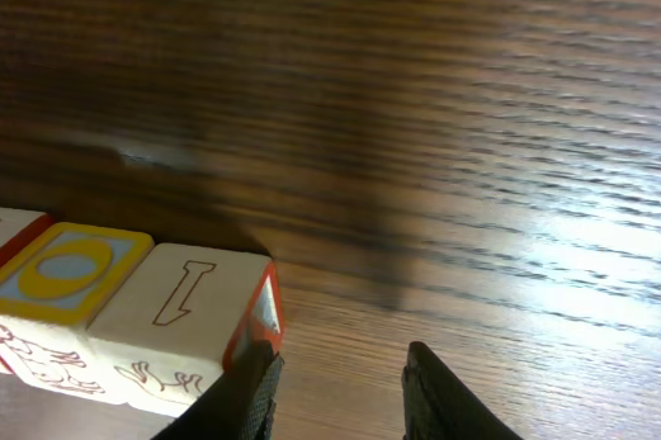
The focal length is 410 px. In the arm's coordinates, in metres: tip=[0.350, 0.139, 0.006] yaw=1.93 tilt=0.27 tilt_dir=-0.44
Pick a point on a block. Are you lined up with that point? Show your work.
Block: pixel (194, 306)
Where the gripper would land: (347, 310)
Offset right in the picture ≈ -0.030 m
Offset up in the picture ≈ 0.016 m
Picture right, in the arm's axes = (cos(yaw), sin(yaw)) = (cos(1.93), sin(1.93)) = (-0.352, 0.936)
Picture up, in the arm's axes = (-sin(yaw), cos(yaw)) = (-0.936, -0.352)
Move = offset right × picture right + offset up × picture up = -0.030 × (-0.352, 0.936) + 0.016 × (-0.936, -0.352) = (-0.004, -0.034) m
Goal = tip + move = (0.350, 0.139) + (-0.004, -0.034) = (0.346, 0.105) m
Length of the move = √((-0.004)² + (-0.034)²) = 0.034 m
Lined up (within 0.02 m)? 0.034 ≥ 0.02, so no
